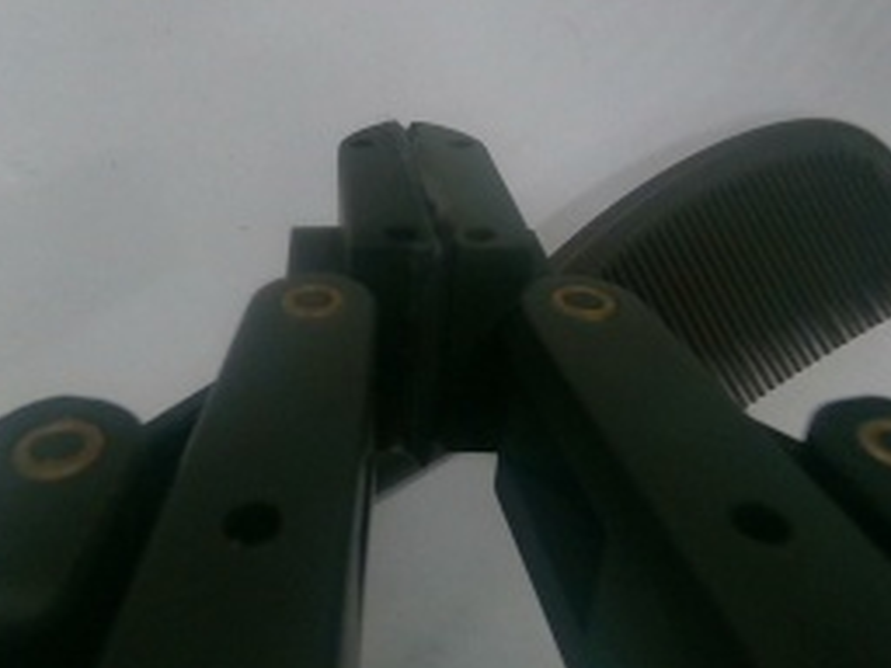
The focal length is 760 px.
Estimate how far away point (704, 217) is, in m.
0.158
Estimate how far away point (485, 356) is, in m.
0.087
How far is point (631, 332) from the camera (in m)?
0.076
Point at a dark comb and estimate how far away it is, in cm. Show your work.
Pixel: (777, 245)
Endpoints: (695, 157), (815, 361)
Apparent size = sqrt((815 - 695)**2 + (361 - 157)**2) = 237 px
True size ~ 5.2 cm
Distance = focal length * true size / apparent size = 760 * 5.2 / 237 = 16.7 cm
